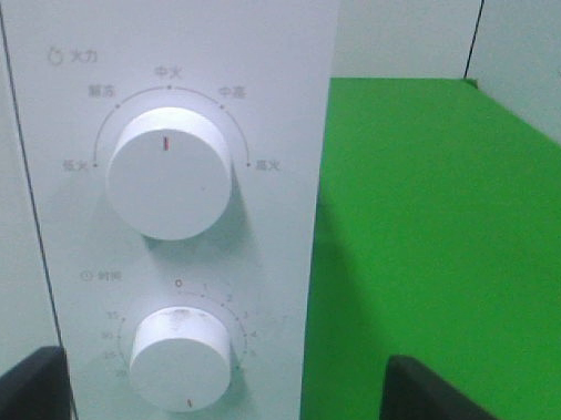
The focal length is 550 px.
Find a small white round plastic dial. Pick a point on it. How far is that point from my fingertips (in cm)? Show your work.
Where the fingertips would meet: pixel (231, 389), depth ≈ 12.0 cm
Small white round plastic dial: pixel (181, 359), depth ≈ 19.1 cm
Ahead = object depth − fingertip depth = 19.1 − 12.0 = 7.1 cm
Right of the fingertips ≈ -1.7 cm
Down from the fingertips ≈ 0.8 cm
Distance = √(ahead² + right² + down²) = √(7.1² + (-1.7)² + 0.8²) = 7.3 cm
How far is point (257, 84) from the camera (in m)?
0.163
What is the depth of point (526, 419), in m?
0.308
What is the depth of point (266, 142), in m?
0.171
